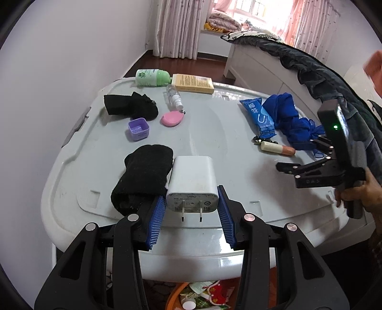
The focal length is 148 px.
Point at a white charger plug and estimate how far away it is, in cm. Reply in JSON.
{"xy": [192, 182], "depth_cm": 11.2}
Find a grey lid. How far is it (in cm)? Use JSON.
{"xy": [215, 129], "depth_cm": 28.3}
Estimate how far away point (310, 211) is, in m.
0.19
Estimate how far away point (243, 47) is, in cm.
93.6
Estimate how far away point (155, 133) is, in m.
0.26
